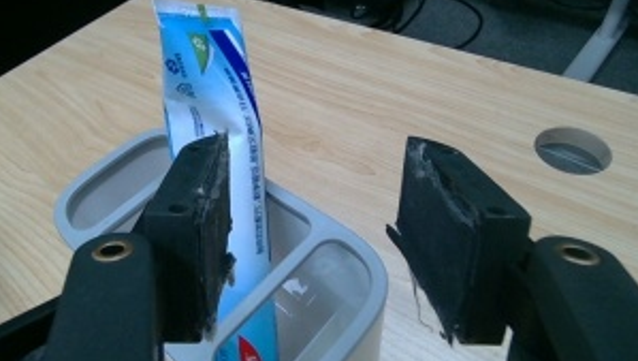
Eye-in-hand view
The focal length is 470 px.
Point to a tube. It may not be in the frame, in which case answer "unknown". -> 216,103
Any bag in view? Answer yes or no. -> No.
